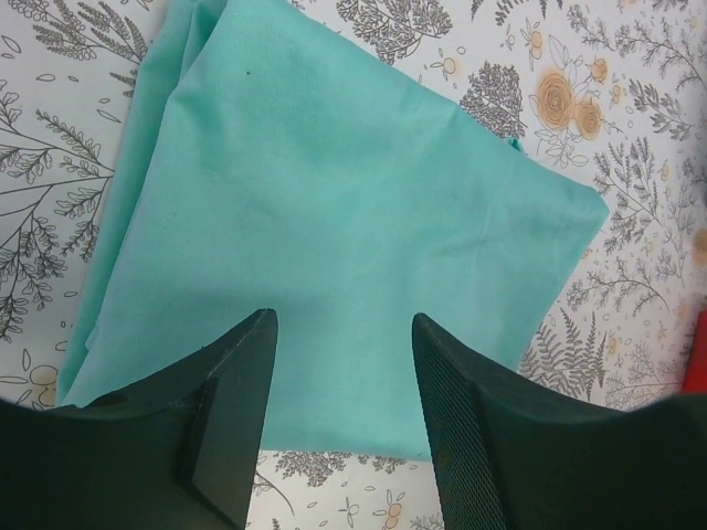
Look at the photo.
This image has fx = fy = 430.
- Distance of pixel (298, 145) from the lens? (Unit: m)
- It's about 0.18 m away.
- How far is pixel (166, 305) from me, looking through this camera? (Unit: m)
- Close to 0.17 m.
- Pixel (649, 183) — depth? (Unit: m)
- Roughly 0.37 m from the viewpoint.
- Estimate how far pixel (518, 104) lies from pixel (87, 300) in the physical scene. (Unit: m)
- Roughly 0.27 m in a straight line.
- From where this photo was taken, how far away is pixel (518, 104)? (Unit: m)
- That's 0.29 m.
